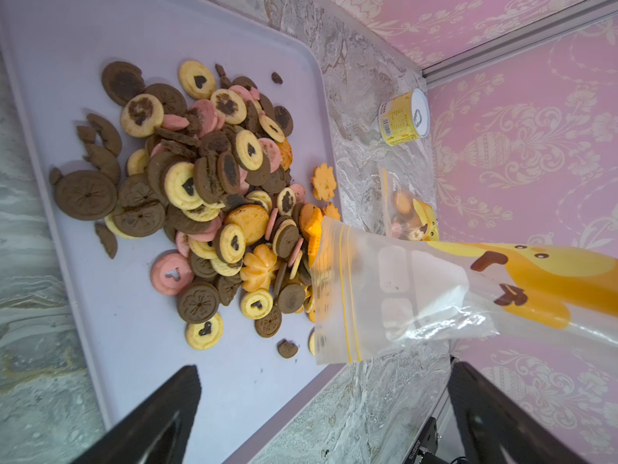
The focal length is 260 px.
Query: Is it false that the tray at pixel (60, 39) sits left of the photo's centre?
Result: no
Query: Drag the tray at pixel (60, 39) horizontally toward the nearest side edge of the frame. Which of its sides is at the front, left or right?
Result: left
